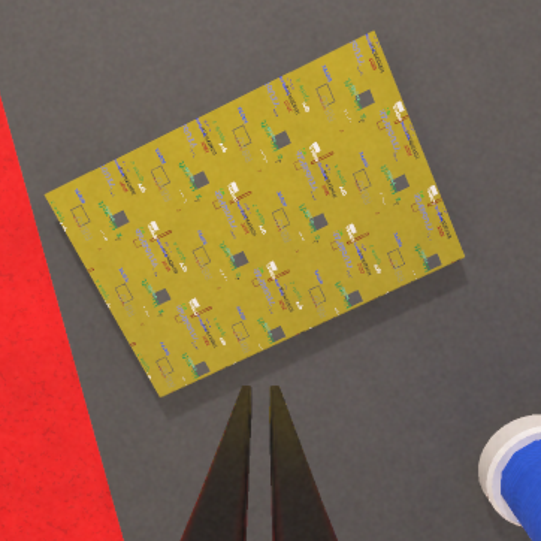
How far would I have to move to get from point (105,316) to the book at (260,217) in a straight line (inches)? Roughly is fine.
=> My estimate is 5 inches.
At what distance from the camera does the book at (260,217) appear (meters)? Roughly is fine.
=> That's 0.40 meters.
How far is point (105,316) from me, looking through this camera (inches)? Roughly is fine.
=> The camera is 17 inches from point (105,316).
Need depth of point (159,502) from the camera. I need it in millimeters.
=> Approximately 462 millimeters.
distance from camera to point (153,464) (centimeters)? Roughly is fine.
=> Roughly 45 centimeters.
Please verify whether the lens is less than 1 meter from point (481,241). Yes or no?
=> yes
